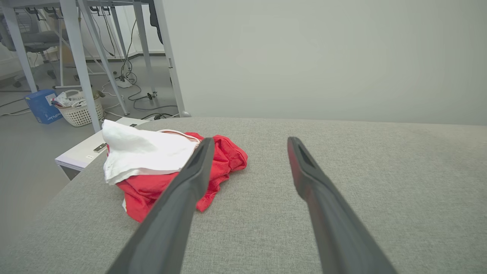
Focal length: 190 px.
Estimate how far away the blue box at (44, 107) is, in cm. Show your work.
Actual span ≈ 21.6 cm
Endpoints: (38, 91), (50, 122)
Apparent span = √((50 - 38)² + (122 - 91)²) = 33 px
Distance = focal length × actual span / apparent span = 190 × 21.6 / 33 = 124.4 cm
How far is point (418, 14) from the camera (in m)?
0.471
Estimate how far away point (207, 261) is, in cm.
20.0
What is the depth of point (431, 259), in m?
0.189
